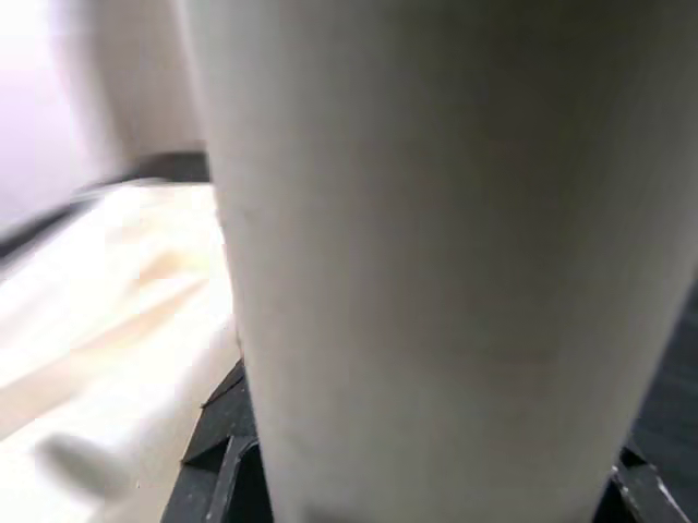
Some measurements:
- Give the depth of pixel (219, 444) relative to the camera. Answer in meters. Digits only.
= 0.063
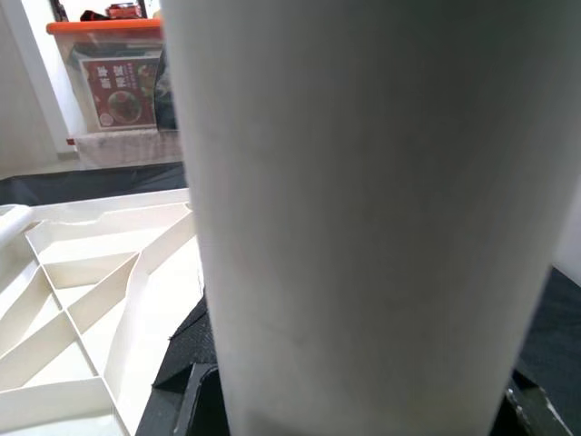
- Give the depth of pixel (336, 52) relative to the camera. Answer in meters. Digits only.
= 0.040
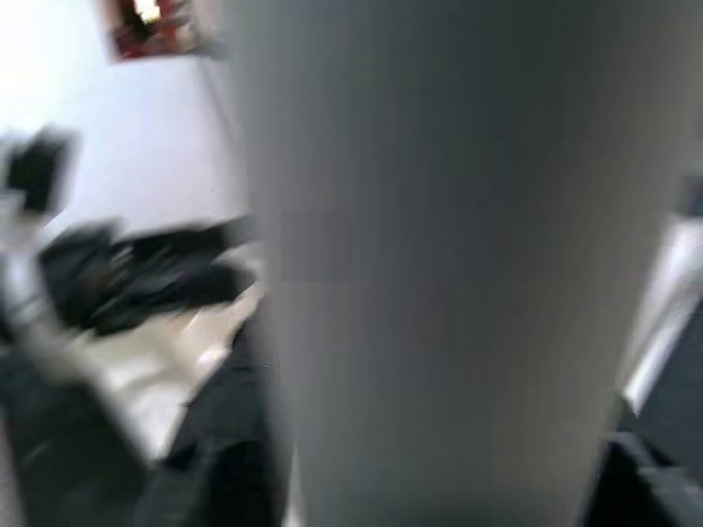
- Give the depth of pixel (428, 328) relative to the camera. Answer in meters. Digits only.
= 0.050
